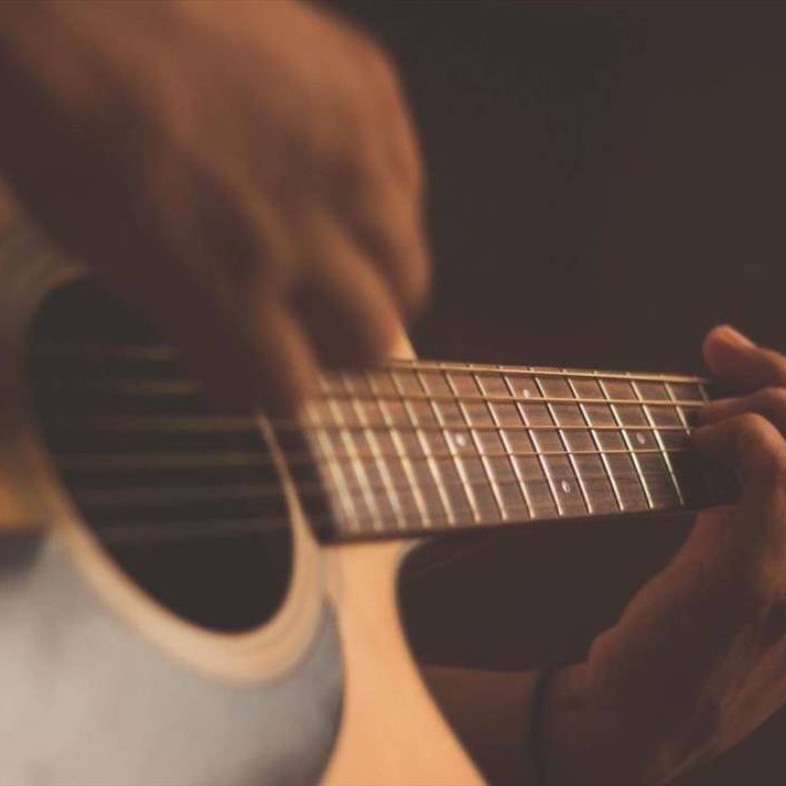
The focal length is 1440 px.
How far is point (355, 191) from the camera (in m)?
0.349
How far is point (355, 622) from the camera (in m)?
0.413
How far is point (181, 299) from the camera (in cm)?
32.6
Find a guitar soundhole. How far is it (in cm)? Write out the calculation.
Position in the image: (160, 464)
Opposite edges: (46, 302), (265, 621)
Apparent size = sqrt((265 - 46)^2 + (621 - 302)^2) = 387 px
Actual size: about 9.8 cm
Depth = focal length * actual size / apparent size = 1440 * 9.8 / 387 = 36.5 cm
